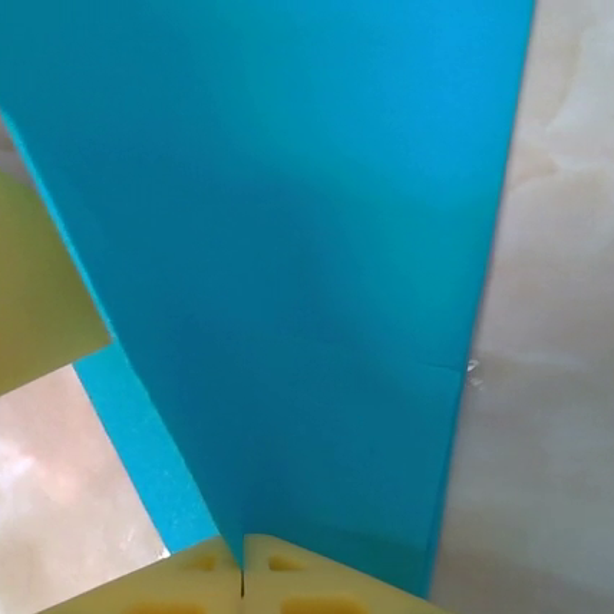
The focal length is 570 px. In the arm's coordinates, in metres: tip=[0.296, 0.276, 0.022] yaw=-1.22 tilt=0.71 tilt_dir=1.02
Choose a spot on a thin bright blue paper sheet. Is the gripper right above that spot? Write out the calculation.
Thin bright blue paper sheet: pixel (268, 175)
Where the gripper would land: (281, 544)
Gap right in the picture ≈ 0.000 m
Gap up in the picture ≈ 0.069 m
Picture right, in the arm's axes = (cos(yaw), sin(yaw)) = (cos(-1.22), sin(-1.22)) = (0.344, -0.939)
Picture up, in the arm's axes = (-sin(yaw), cos(yaw)) = (0.939, 0.344)
Move = gap right · picture right + gap up · picture up = 0.000 · (0.344, -0.939) + 0.069 · (0.939, 0.344) = (0.065, 0.024) m
Goal = tip + move = (0.296, 0.276) + (0.065, 0.024) = (0.361, 0.300) m
Length of the move = √(0.065² + 0.024²) = 0.069 m
Lined up (within 0.02 m)? 0.069 ≥ 0.02, so no
